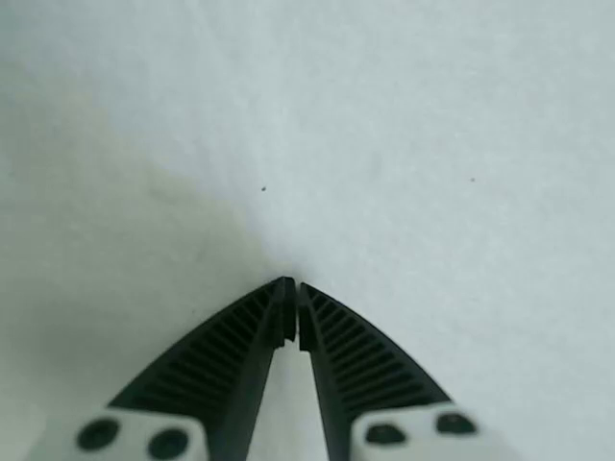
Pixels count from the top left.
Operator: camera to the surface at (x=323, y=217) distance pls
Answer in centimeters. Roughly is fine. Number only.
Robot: 12
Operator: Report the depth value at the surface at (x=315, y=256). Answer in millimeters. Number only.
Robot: 121
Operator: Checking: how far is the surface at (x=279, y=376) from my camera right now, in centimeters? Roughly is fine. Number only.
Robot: 13
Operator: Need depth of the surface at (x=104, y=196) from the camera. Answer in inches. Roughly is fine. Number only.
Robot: 4
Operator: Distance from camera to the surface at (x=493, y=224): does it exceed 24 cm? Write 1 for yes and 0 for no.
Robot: 0
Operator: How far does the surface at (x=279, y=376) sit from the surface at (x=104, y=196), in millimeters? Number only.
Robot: 69
